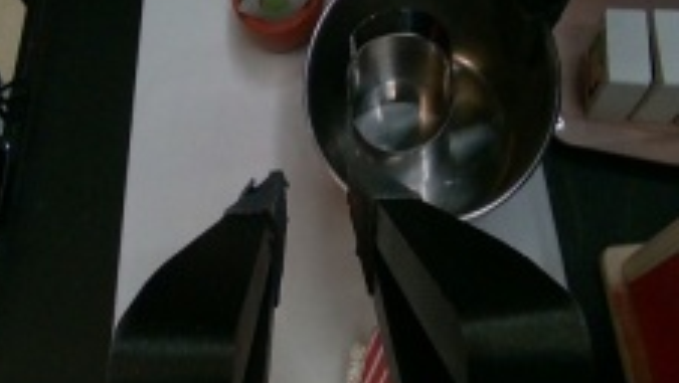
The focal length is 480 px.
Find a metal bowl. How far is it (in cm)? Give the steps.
Pixel: (499, 125)
Opposite edges: (313, 45), (556, 107)
Apparent size = √((556 - 313)² + (107 - 45)²) = 251 px
Physical size ≈ 13.7 cm
Depth = focal length · physical size / apparent size = 480 · 13.7 / 251 = 26.2 cm
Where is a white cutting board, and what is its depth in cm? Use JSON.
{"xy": [215, 113], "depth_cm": 35.7}
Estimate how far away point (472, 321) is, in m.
0.061
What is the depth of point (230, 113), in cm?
35.5
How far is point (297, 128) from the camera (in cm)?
34.2
